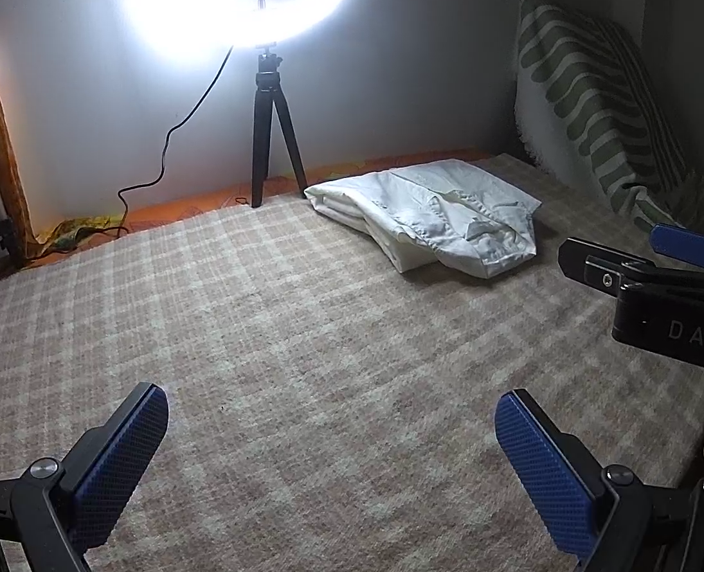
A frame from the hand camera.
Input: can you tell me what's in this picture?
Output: a gripper's blue-padded jaws reach over a checked cloth with a folded white fabric item on it, a lit lamp on a small black tripod behind, and a green and white striped fabric item at the upper right.
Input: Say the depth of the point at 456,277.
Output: 38.8 centimetres
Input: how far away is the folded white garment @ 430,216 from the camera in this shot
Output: 42.9 centimetres
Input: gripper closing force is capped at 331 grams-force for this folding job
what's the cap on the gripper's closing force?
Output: it's capped at 331 grams-force.
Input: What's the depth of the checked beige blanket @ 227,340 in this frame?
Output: 30.6 centimetres
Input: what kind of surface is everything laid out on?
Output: a checked, blanket-like cloth
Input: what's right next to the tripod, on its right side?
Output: a folded white cloth item
